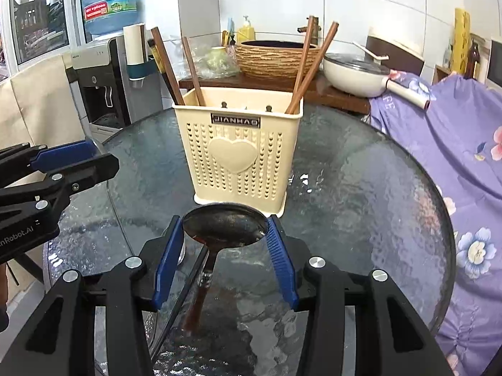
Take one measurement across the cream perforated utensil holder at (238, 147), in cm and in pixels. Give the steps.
Real size ~ 13.3 cm
Edge pixels: (181, 136), (292, 156)
Apparent size = sqrt((292 - 181)**2 + (156 - 136)**2) = 113 px
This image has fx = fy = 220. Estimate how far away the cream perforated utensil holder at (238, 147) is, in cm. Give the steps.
Depth = focal length * real size / apparent size = 220 * 13.3 / 113 = 25.9 cm
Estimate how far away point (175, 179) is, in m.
0.39
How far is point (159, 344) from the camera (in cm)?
16.5
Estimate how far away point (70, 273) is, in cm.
6.3
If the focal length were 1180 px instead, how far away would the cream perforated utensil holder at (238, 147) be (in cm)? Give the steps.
Depth = focal length * real size / apparent size = 1180 * 13.3 / 113 = 138.9 cm
